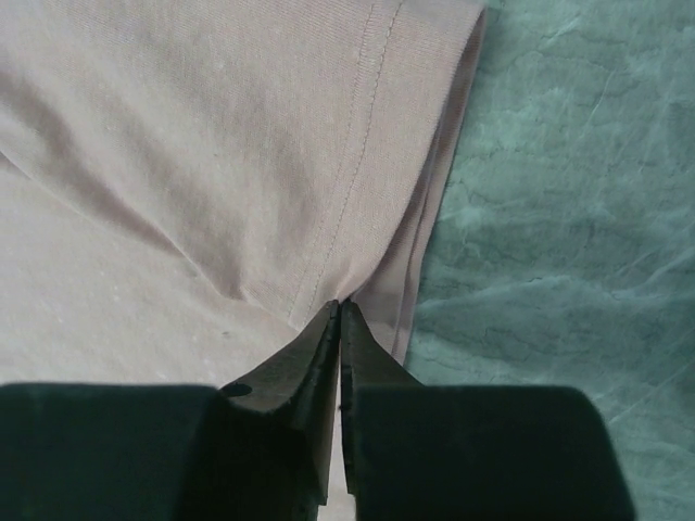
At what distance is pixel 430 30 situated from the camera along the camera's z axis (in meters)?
0.11

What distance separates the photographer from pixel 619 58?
0.352 ft

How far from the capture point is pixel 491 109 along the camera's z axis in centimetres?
12.1

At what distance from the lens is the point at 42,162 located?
0.529 feet

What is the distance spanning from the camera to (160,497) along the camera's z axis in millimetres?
30

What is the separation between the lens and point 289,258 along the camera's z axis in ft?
0.51

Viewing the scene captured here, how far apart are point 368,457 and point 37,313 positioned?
24.8 centimetres

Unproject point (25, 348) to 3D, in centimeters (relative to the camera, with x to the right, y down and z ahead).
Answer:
(-18.2, 5.0, 23.3)

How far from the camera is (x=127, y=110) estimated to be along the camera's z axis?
5.86 inches

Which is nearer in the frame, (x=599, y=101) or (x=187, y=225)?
(x=599, y=101)

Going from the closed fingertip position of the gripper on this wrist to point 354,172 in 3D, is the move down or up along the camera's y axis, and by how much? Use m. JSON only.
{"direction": "up", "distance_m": 0.046}

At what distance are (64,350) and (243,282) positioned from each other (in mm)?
130

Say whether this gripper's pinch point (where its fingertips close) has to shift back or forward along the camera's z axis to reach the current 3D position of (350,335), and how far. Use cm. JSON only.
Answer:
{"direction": "back", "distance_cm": 4.0}

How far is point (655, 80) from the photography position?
107 mm

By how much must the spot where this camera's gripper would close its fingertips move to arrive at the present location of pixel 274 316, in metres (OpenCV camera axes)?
(-0.027, 0.005, 0.020)

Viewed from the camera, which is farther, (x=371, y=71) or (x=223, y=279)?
(x=223, y=279)

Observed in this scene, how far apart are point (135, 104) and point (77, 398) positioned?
14.2 cm

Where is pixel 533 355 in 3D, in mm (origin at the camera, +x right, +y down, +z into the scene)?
(61, 33, 146)

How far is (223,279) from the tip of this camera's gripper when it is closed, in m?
0.05

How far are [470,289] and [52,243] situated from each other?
0.607 ft

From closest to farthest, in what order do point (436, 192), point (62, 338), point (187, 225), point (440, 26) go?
point (440, 26), point (436, 192), point (187, 225), point (62, 338)

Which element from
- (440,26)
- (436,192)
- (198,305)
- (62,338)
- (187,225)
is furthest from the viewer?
(62,338)

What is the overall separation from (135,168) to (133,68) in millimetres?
34

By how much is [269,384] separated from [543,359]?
0.10m

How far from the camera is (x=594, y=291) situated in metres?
0.13

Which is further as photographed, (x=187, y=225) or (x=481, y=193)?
(x=187, y=225)

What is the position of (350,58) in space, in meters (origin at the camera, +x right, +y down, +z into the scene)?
(-0.002, -0.058, 0.124)
